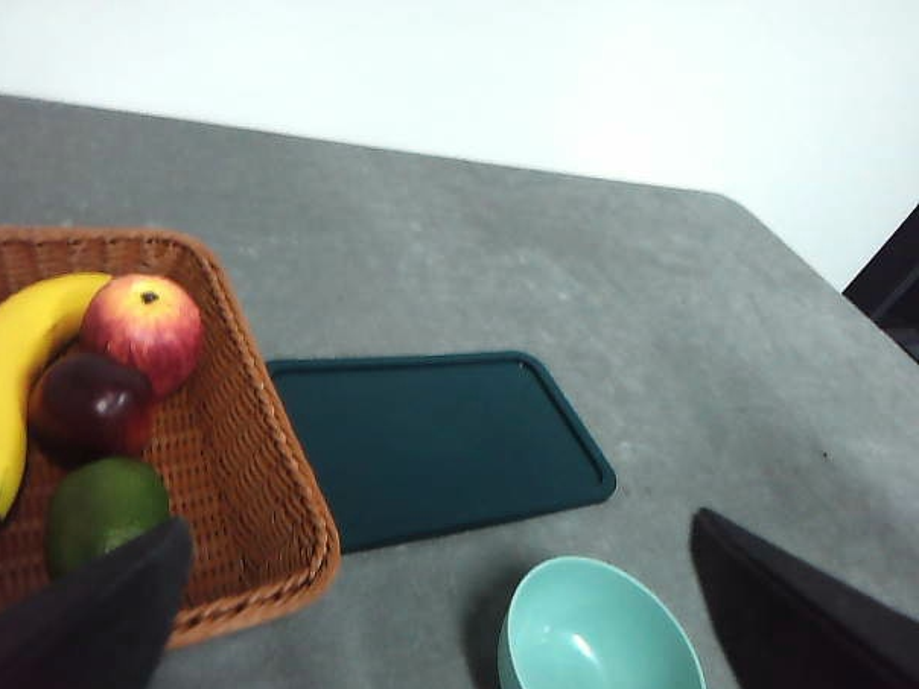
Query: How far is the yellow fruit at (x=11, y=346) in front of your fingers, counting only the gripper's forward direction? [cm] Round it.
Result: Roughly 26 cm.
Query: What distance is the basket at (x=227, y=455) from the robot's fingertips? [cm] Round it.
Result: roughly 33 cm
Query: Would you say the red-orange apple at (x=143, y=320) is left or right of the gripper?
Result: Should be left.
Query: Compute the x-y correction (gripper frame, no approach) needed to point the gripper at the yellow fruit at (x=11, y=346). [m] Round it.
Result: Move the gripper 0.24 m left and 0.05 m down.
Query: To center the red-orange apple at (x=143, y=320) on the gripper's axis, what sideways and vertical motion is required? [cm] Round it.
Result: Shift 18 cm left and 5 cm down.
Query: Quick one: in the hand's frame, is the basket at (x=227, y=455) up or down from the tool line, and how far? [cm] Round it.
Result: The up/down move of the end effector in its own frame that lines it up with the basket at (x=227, y=455) is 13 cm down.
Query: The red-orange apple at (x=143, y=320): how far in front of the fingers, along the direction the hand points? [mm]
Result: Roughly 283 mm.
